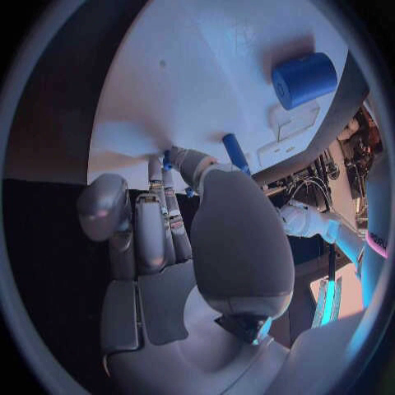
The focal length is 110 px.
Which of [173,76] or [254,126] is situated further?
[254,126]

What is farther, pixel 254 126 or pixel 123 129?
pixel 254 126

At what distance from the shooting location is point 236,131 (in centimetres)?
13.0

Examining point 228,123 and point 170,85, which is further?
point 228,123

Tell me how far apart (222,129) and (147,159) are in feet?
0.32

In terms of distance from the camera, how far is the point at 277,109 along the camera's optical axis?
10.0 centimetres

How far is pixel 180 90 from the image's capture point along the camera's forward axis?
2.79 inches

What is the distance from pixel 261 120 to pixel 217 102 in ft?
0.24

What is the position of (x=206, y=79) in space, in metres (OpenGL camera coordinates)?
(0.009, 0.073, -0.067)

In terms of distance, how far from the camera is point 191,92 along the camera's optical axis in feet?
0.25

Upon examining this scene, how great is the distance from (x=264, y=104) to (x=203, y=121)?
0.07 meters

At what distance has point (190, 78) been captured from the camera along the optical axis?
6.5 cm

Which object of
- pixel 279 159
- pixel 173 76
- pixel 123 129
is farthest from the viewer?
pixel 279 159

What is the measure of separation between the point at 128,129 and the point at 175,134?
4.9 centimetres

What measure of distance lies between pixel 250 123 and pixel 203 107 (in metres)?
0.07

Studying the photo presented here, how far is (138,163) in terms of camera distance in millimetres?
134

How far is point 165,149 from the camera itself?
128mm

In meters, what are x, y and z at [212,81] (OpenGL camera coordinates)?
(0.014, 0.073, -0.069)

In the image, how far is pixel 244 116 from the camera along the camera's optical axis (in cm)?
10.8

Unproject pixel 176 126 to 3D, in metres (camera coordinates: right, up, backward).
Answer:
(-0.019, 0.057, -0.102)

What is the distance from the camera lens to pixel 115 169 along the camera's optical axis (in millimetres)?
128

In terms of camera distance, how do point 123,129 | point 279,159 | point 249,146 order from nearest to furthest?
point 123,129 → point 249,146 → point 279,159
